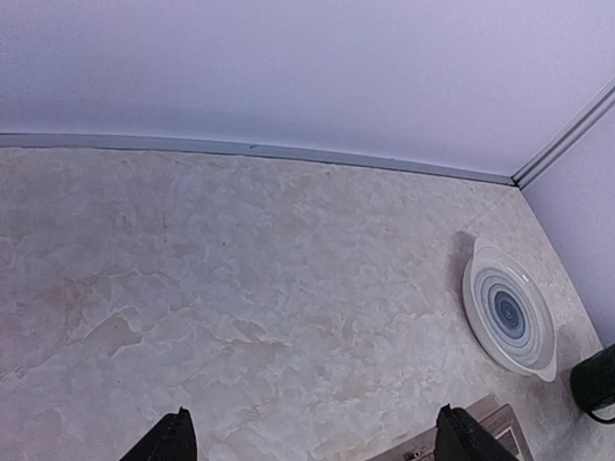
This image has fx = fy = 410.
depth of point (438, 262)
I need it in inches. 20 in, roughly.
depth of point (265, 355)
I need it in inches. 13 in, roughly.
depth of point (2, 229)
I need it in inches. 11 in, roughly.
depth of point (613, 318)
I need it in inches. 26 in, roughly.
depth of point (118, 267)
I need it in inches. 12 in, roughly.
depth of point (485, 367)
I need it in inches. 17 in, roughly.
